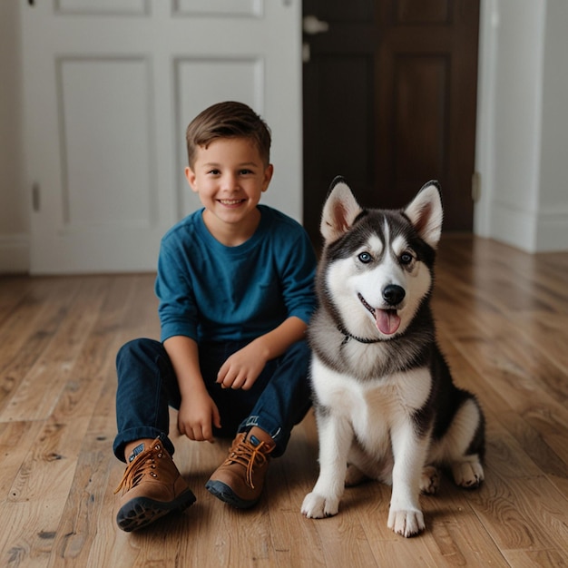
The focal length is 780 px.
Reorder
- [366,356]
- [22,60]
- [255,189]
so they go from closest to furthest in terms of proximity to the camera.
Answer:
1. [366,356]
2. [255,189]
3. [22,60]

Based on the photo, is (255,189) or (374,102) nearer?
(255,189)

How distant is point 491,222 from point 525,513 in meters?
3.38

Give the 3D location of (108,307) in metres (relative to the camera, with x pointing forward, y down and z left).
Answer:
(3.21, 0.09, 0.72)

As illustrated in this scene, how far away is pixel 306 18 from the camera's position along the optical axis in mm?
4438

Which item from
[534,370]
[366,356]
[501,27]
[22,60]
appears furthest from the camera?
[501,27]

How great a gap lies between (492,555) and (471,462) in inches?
12.0

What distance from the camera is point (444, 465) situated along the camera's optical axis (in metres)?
1.70

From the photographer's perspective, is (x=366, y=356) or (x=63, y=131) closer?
(x=366, y=356)

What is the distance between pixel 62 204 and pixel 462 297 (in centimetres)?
196

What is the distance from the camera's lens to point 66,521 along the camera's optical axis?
1.51 m

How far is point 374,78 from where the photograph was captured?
4.57 meters

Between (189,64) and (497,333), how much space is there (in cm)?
198

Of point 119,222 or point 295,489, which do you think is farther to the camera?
point 119,222

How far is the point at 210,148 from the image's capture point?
173cm

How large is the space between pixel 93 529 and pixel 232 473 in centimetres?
28

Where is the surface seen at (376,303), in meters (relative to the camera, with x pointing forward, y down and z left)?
(1.36, 0.03, -0.16)

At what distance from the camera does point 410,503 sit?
147cm

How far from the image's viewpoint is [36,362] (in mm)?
2492

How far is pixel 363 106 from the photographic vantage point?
462 cm

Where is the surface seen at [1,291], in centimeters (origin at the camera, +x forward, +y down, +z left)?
(351, 3, 126)

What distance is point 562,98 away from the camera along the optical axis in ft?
13.5

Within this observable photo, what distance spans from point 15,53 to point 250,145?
8.34 ft
